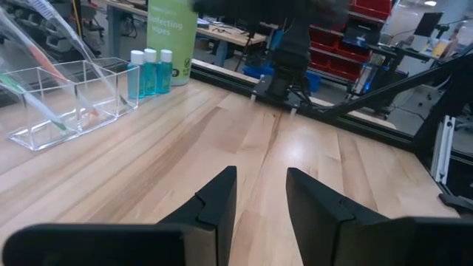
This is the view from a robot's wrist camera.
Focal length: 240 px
Break down the path from the hand to the toothbrush at pixel (x=58, y=21) into its three gripper-frame parts. Report lengths in centimeters. Reply in plain English.
23.5 cm left, 8.7 cm up and 22.7 cm forward, relative to the hand.
